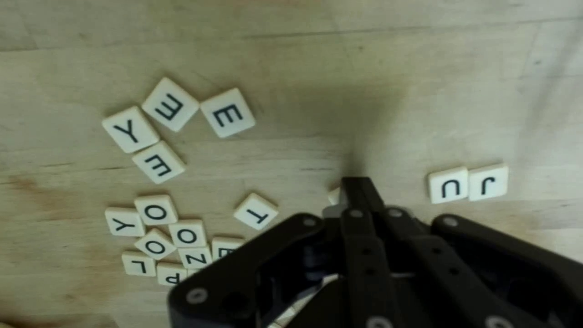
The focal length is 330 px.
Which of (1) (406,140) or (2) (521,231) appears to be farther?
(2) (521,231)

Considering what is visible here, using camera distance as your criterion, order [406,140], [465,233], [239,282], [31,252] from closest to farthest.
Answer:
[239,282] < [465,233] < [406,140] < [31,252]

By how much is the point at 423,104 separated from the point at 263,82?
0.07 metres

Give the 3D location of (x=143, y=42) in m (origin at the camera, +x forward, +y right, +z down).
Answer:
(0.134, -0.060, -0.049)

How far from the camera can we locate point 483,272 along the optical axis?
0.363 ft

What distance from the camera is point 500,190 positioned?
0.17 meters

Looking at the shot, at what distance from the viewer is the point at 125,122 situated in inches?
5.89

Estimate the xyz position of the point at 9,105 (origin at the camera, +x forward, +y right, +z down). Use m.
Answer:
(0.150, -0.128, -0.027)

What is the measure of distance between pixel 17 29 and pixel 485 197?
22.9cm

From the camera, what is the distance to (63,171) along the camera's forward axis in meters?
0.17

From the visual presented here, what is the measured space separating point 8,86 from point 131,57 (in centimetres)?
5.8

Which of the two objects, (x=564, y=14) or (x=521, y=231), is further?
(x=521, y=231)

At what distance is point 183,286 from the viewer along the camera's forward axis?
88mm

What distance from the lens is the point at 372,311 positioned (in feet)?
0.24

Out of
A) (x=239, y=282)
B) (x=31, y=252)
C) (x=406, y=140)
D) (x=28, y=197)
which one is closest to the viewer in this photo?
(x=239, y=282)

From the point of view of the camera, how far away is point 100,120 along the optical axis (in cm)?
15.4

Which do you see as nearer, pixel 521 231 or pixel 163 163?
pixel 163 163

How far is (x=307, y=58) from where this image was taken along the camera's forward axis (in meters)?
0.14

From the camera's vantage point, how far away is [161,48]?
0.14 m

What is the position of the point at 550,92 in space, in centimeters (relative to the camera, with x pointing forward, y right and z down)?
(14.5, 11.1, -3.2)

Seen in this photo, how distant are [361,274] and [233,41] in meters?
0.10

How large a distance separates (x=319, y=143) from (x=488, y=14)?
85 mm

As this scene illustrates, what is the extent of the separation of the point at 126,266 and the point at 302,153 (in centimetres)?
13.5
